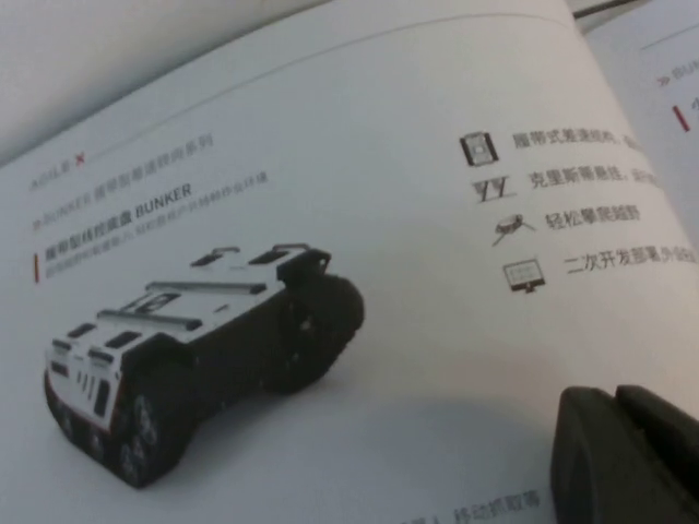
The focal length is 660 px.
Query: What is the distance between the camera and the spot at pixel x=335, y=179 (m)? Just the number.
Result: 0.185
Query: Please estimate how far the spot at pixel x=607, y=447 lies from the spot at pixel x=345, y=195. I need it in m. Just the number.
Result: 0.109
Query: distance camera the spot at pixel x=345, y=195
I need it in m. Just the number.
Result: 0.183
Query: Say which is nearer to the lens: the spot at pixel x=607, y=447 or the spot at pixel x=519, y=264.
Result: spot at pixel x=607, y=447
Query: Need depth of the spot at pixel x=269, y=166 from the camera. I need it in m. Just the number.
Result: 0.187
Query: From the camera's point of view, which is nearer: the spot at pixel x=369, y=345 or the spot at pixel x=695, y=137?
Result: spot at pixel x=369, y=345
